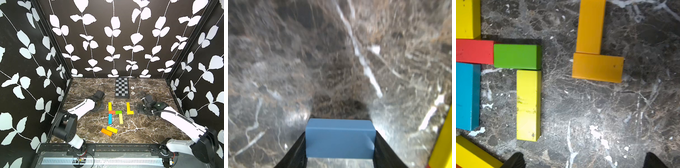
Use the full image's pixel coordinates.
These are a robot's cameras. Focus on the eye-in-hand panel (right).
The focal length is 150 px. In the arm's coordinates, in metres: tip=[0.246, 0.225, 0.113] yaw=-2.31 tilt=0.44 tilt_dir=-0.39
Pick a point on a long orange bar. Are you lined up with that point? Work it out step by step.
Long orange bar: at (592, 10)
Where the gripper would land: (595, 109)
Offset right in the image: about -0.003 m
Offset up in the image: about 0.113 m
Image right, in the arm's axes = (cos(yaw), sin(yaw)) = (cos(-2.31), sin(-2.31)) = (-0.674, -0.739)
Image up, in the arm's axes = (-sin(yaw), cos(yaw)) = (0.739, -0.674)
Move = offset right * image right + offset up * image up = -0.003 * (-0.674, -0.739) + 0.113 * (0.739, -0.674) = (0.086, -0.074) m
Target = tip + move = (0.246, 0.225) + (0.086, -0.074) = (0.332, 0.151) m
Length of the move = sqrt(0.086^2 + (-0.074)^2) = 0.113 m
Lined up (within 0.02 m)? 0.113 >= 0.02, so no
